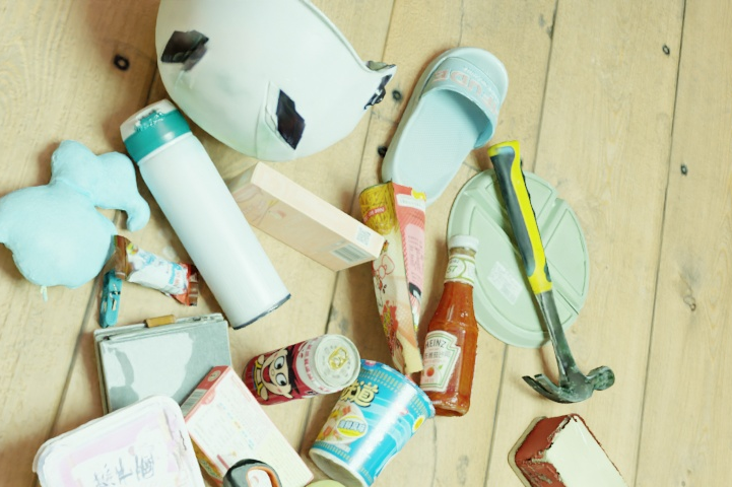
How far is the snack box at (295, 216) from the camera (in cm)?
94.1
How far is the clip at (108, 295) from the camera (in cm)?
85.7
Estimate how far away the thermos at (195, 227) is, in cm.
89.4
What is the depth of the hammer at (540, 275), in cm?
111.2
